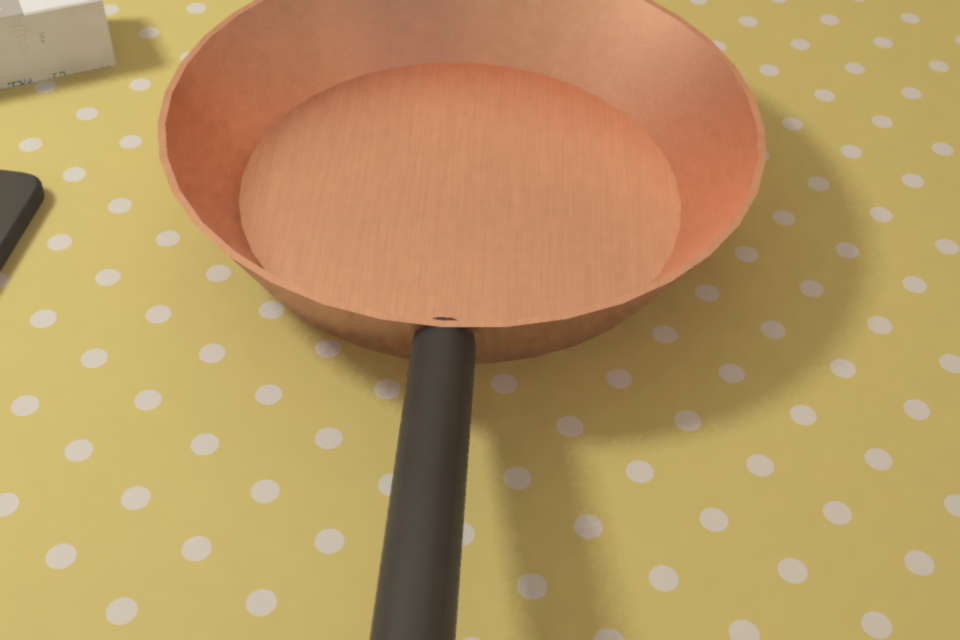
Estimate the true distance between the point at (70, 16) and the pan at (458, 201). Use cm.

19.9 cm.

Along the viewing direction, how far away is the point at (70, 16), in cm?

55.4 cm.

Are the camera and the pan at (458, 201) separated by more than 90 cm?

No.

Tell me how far into the scene the point at (494, 421) sits, measured from the camera. Use cm.

44.0 cm.

Is the point at (955, 80) located more distant from the camera compared to the point at (720, 486)?

Yes.

Of the point at (587, 35) and the point at (747, 189), which one is farther from the camera?

The point at (587, 35).

Could you estimate how far the point at (110, 560) is from the camera, in cm?

39.4 cm.

What is the Euclidean distance between the point at (587, 35) and the point at (720, 486), in cm?

24.1 cm.

